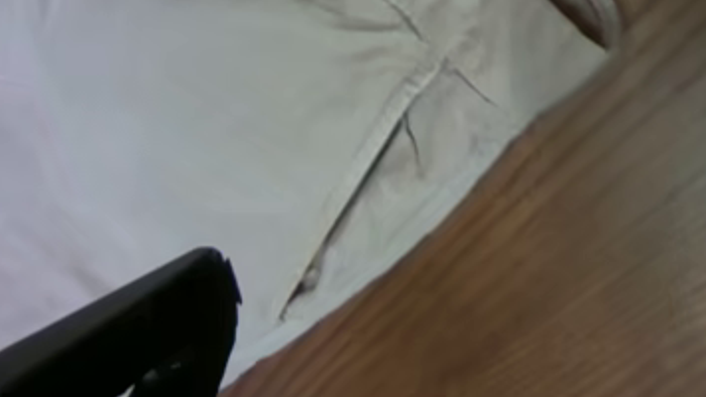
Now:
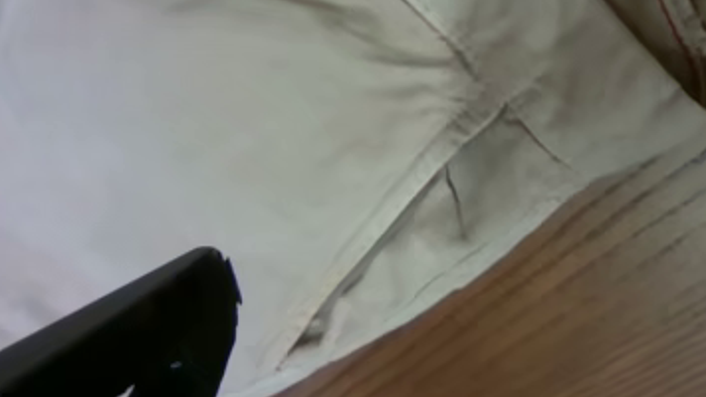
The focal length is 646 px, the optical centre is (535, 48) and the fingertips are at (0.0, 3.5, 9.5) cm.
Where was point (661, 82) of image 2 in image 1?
[561, 26]
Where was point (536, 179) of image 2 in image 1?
[474, 120]
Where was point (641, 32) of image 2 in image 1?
out of view
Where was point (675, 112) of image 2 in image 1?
[574, 50]
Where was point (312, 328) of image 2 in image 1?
[308, 279]
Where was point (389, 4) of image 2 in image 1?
out of view
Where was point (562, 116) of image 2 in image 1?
[487, 61]
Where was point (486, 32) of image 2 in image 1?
out of view
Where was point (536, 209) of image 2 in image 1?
[480, 150]
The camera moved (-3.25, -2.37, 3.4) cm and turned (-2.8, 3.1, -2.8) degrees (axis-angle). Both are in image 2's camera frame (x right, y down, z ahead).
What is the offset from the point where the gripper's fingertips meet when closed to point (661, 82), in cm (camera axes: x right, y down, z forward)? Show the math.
In image 1: (561, 26)
Lens distortion: small
Corrected for the turn = (561, 26) rotated by (2.8, -3.1, 2.8) degrees = (528, -5)
Parallax in x = 528 - 661 = -133 px
Pixels from centre = 528 - 535 = -7 px
Depth = (focal length · move right - pixels from centre · move ahead) / parallax = (646 · (-3.25) - (-7) · 3.4) / (-133) = (-2099.5 - (-23.8)) / (-133) = -2075.7 / (-133) = 15.6 cm
Right of the camera = (x - centre x) · depth / focal length = (661 - 535) · 15.6 / 646 = 3.0 cm
Down from the camera = (y - centre y) · depth / focal length = (82 - 48) · 15.6 / 646 = 0.8 cm
From the fingertips = (right, down, depth) - fingertips = (3.0, 0.8, 15.6) - (0.0, 3.5, 9.5) = (3.0, -2.7, 6.1) cm
Between the fingers? no
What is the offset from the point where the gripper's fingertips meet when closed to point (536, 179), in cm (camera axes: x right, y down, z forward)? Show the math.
In image 1: (474, 120)
Lens distortion: small
Corrected for the turn = (474, 120) rotated by (2.8, -3.1, 2.8) degrees = (436, 85)
Parallax in x = 436 - 536 = -100 px
Pixels from centre = 436 - 535 = -99 px
Depth = (focal length · move right - pixels from centre · move ahead) / parallax = (646 · (-3.25) - (-99) · 3.4) / (-100) = (-2099.5 - (-336.6)) / (-100) = -1762.9 / (-100) = 17.6 cm
Right of the camera = (x - centre x) · depth / focal length = (536 - 535) · 17.6 / 646 = 0.0 cm
Down from the camera = (y - centre y) · depth / focal length = (179 - 48) · 17.6 / 646 = 3.6 cm
From the fingertips = (right, down, depth) - fingertips = (0.0, 3.6, 17.6) - (0.0, 3.5, 9.5) = (0.0, 0.1, 8.1) cm
Between the fingers? no
